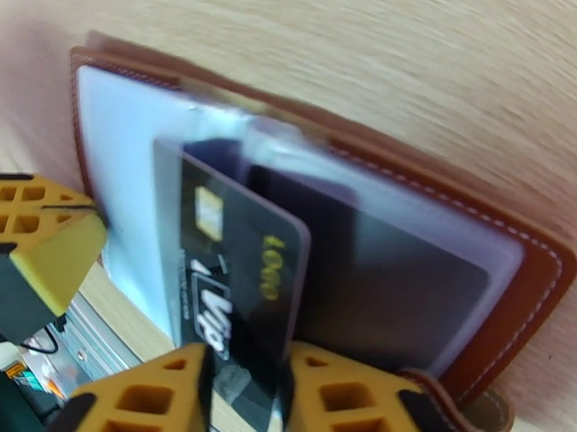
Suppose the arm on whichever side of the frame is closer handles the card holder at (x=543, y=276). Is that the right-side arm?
yes
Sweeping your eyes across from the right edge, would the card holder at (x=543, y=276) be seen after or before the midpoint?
before
